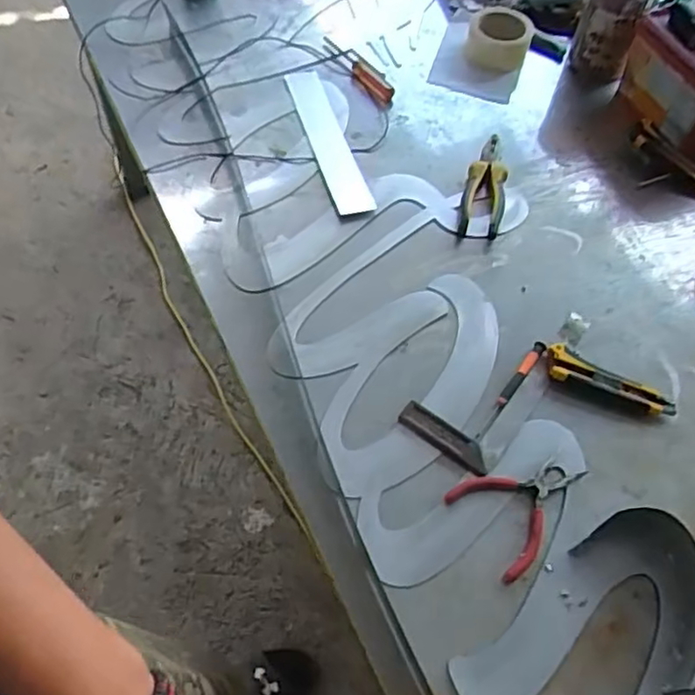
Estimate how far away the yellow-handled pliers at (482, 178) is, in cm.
92.9
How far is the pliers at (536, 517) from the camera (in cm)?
69.7
